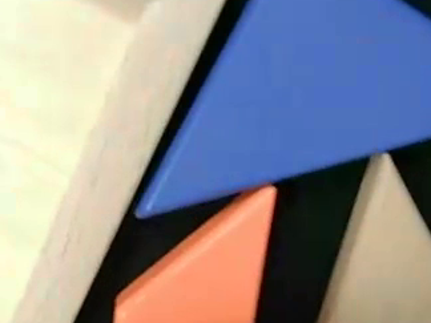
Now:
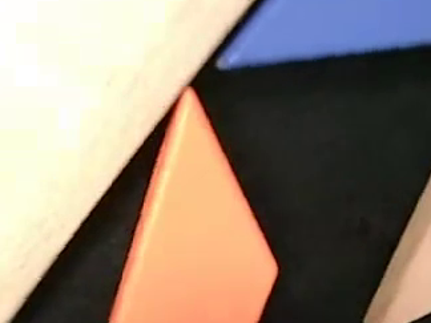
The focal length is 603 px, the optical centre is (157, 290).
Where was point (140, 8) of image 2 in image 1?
[58, 180]
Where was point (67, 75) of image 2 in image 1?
[10, 245]
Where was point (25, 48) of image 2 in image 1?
out of view
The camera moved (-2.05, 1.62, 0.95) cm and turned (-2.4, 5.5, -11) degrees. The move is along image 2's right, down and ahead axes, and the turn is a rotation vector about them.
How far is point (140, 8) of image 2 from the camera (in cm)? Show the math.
In image 1: (58, 180)
Lens distortion: small
With the camera's turn undone = (58, 180) rotated by (2.4, -5.5, 11) degrees = (23, 128)
Disparity in y = 128 - 8 = 120 px
Pixels from centre = 128 - 290 = -162 px
Depth = (focal length × move down - pixels from centre × move ahead) / disparity = (603 × 1.62 - (-162) × 0.95) / 120 = (976.86 - (-153.9)) / 120 = 1130.76 / 120 = 9.4 cm
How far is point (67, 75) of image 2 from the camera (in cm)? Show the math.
In image 1: (10, 245)
Lens distortion: small
With the camera's turn undone = (10, 245) rotated by (2.4, -5.5, 11) degrees = (-39, 184)
Disparity in y = 184 - 75 = 109 px
Pixels from centre = 184 - 290 = -106 px
Depth = (focal length × move down - pixels from centre × move ahead) / disparity = (603 × 1.62 - (-106) × 0.95) / 109 = (976.86 - (-100.7)) / 109 = 1077.56 / 109 = 9.9 cm
